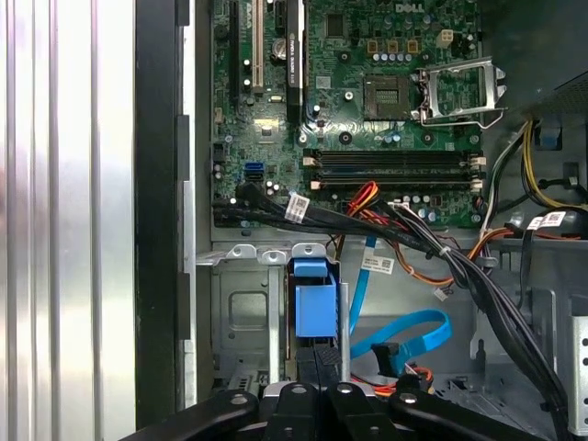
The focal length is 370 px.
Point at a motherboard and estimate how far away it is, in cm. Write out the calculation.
Position in the image: (327, 105)
Opposite edges: (212, 112), (471, 113)
Size in pixels = √((471 − 212)² + (113 − 112)²) = 259 px
Actual size ≈ 22.5 cm
Depth = focal length × actual size ÷ size in pixels = 370 × 22.5 ÷ 259 = 32.1 cm
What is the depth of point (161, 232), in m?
0.169
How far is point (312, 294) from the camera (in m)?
0.186
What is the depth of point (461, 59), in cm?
33.2
